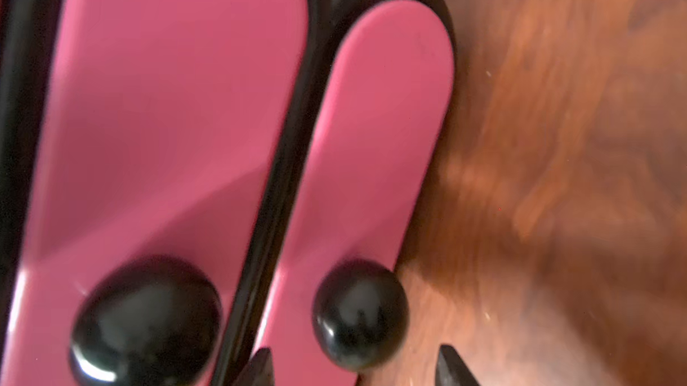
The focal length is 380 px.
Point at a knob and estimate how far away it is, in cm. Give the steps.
Pixel: (147, 324)
Opposite edges: (92, 293), (198, 376)
Apparent size = sqrt((198 - 92)^2 + (376 - 293)^2) = 135 px
Actual size: about 2.7 cm
Depth = focal length * actual size / apparent size = 380 * 2.7 / 135 = 7.6 cm
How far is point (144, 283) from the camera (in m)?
0.079
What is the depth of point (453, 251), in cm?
13.4
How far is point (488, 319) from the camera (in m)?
0.121
